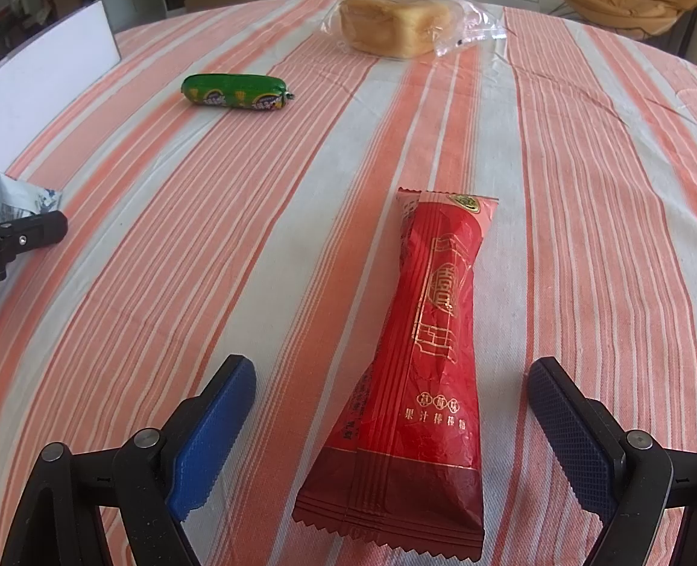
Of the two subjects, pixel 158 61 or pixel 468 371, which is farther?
pixel 158 61

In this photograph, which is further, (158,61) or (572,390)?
(158,61)

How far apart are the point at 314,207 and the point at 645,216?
6.60 inches

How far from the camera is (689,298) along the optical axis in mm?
114

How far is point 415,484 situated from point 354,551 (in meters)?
0.04

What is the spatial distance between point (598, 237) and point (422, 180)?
3.46 inches

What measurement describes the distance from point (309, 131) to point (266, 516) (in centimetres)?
19.0

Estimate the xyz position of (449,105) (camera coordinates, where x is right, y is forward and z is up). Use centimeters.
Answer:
(6.1, 20.6, 11.1)

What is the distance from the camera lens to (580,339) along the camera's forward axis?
0.376ft

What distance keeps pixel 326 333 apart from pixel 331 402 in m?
0.03

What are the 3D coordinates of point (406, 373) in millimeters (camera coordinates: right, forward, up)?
(14, 90, -23)

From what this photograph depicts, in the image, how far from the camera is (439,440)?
0.255ft

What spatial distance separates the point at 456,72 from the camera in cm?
23.3

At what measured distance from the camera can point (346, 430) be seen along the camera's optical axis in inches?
3.30

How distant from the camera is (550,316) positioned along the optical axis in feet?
0.40

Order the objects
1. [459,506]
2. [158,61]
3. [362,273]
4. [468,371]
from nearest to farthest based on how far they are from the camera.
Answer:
[459,506], [468,371], [362,273], [158,61]

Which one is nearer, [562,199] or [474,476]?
[474,476]

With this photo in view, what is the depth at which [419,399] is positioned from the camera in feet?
0.28

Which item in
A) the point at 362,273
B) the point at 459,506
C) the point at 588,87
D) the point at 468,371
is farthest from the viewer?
the point at 588,87

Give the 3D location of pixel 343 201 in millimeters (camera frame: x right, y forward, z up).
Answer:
(-3, 165, 37)

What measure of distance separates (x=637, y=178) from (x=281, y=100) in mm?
223

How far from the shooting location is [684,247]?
12.9 cm

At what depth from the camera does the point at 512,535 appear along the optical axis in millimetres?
83
